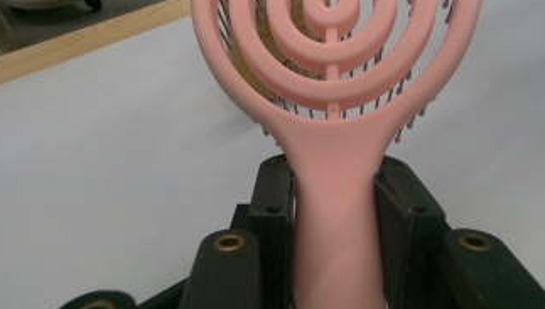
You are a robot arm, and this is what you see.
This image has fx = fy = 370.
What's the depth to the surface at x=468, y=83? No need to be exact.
29cm, roughly.
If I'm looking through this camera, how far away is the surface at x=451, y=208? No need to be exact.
It's 22cm away.
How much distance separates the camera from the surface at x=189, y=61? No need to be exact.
The surface at x=189, y=61 sits about 35cm away.
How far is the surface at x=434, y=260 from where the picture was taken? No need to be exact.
It's about 6cm away.
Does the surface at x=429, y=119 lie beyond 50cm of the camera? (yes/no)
No.
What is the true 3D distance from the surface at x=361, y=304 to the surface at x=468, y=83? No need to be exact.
About 28cm, straight-line.
